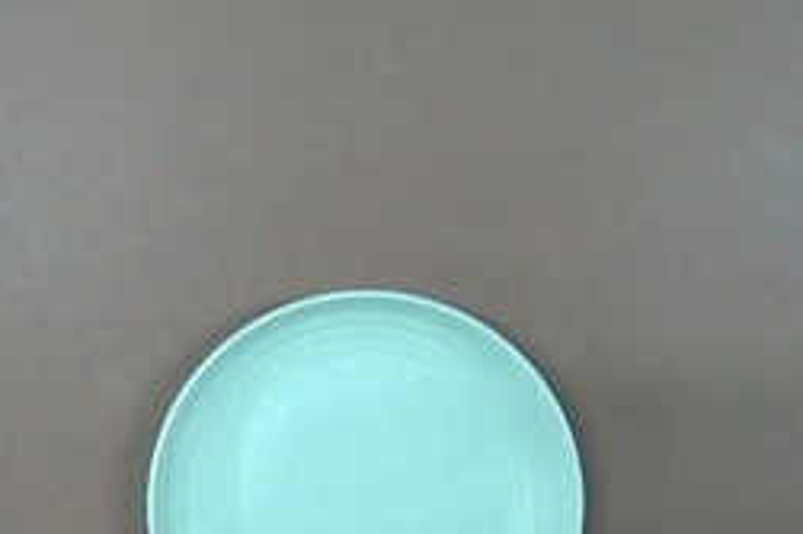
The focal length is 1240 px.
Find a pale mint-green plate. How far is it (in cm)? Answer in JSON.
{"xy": [363, 494], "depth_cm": 58.7}
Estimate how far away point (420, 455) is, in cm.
58.4
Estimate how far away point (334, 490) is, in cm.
58.7
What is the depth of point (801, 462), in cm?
58.5
